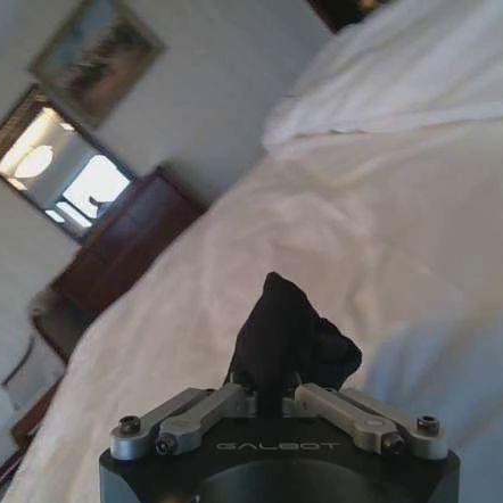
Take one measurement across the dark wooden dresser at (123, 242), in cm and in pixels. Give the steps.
Physical size ≈ 116.4 cm
Edges: (68, 300), (180, 184)
Apparent size = √((180 − 68)² + (300 − 184)²) = 161 px
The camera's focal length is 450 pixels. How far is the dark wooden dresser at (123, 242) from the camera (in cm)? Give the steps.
Depth = focal length × physical size / apparent size = 450 × 116.4 / 161 = 325.3 cm
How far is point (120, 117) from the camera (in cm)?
332.2
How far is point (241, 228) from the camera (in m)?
0.898
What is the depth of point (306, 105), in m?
1.023
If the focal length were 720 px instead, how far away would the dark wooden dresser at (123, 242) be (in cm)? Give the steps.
Depth = focal length × physical size / apparent size = 720 × 116.4 / 161 = 520.5 cm
